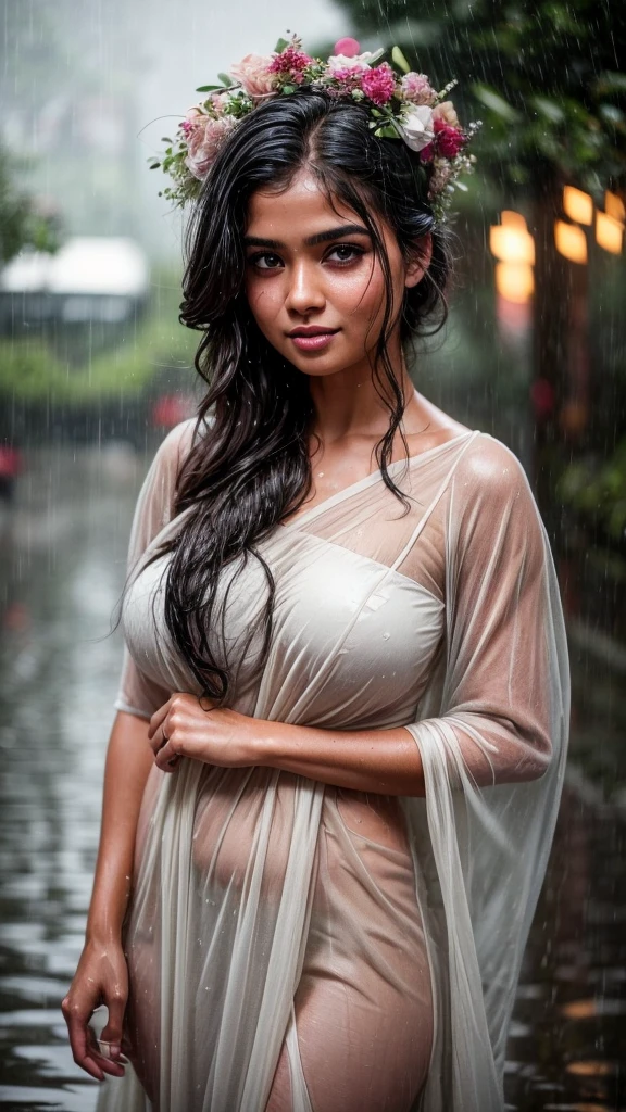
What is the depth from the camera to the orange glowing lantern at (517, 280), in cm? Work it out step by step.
Edges: (514, 262), (514, 304)
Real span parallel to the image plane ≈ 12.4 cm
Apparent span = 304 − 262 = 42 px
Focal length ≈ 1280 px
Depth = focal length × real span / apparent span = 1280 × 12.4 / 42 = 377.9 cm
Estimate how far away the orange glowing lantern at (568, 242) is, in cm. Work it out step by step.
Edges: (570, 223), (571, 261)
Real span parallel to the image plane ≈ 11.1 cm
Apparent span = √((571 − 570)² + (261 − 223)²) = 38 px
Depth = focal length × real span / apparent span = 1280 × 11.1 / 38 = 373.9 cm
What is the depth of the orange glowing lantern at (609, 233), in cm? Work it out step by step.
Edges: (609, 215), (610, 253)
Real span parallel to the image plane ≈ 10.5 cm
Apparent span = √((610 − 609)² + (253 − 215)²) = 38 px
Depth = focal length × real span / apparent span = 1280 × 10.5 / 38 = 353.7 cm
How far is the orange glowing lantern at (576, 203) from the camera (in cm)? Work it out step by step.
Edges: (577, 188), (577, 224)
Real span parallel to the image plane ≈ 9.3 cm
Apparent span = 224 − 188 = 36 px
Depth = focal length × real span / apparent span = 1280 × 9.3 / 36 = 330.7 cm
